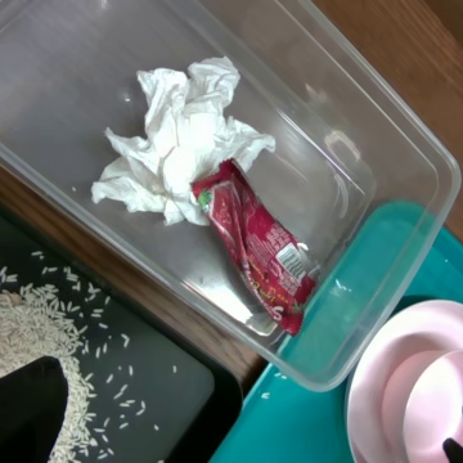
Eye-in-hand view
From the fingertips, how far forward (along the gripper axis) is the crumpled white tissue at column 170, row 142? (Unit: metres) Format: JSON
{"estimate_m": 0.20}
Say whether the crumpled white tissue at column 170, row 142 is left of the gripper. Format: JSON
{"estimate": true}
